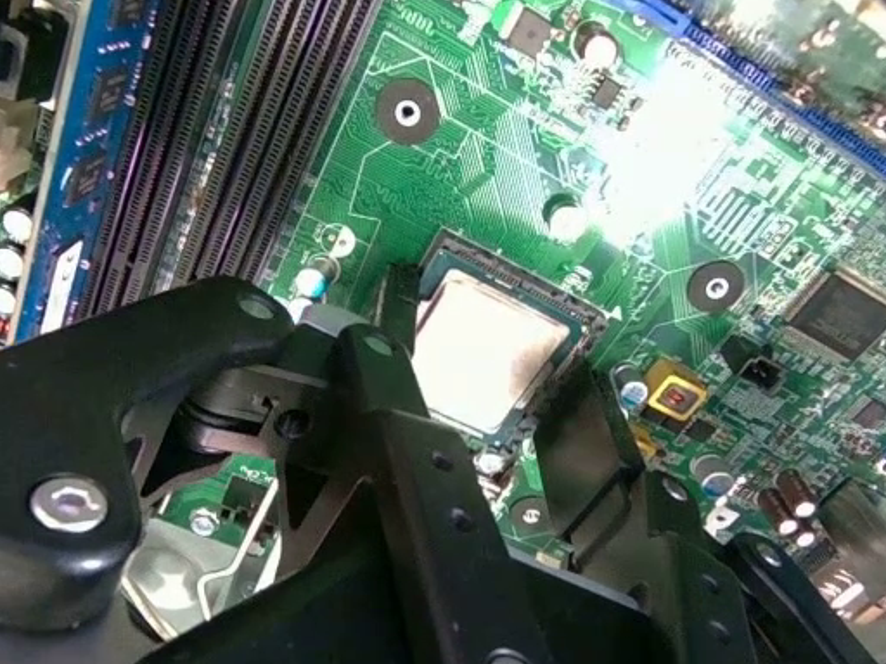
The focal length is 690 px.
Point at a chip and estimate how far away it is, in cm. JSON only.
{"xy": [841, 313], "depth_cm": 15.1}
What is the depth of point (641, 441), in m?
0.166
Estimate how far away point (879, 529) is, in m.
0.163
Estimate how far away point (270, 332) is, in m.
0.104
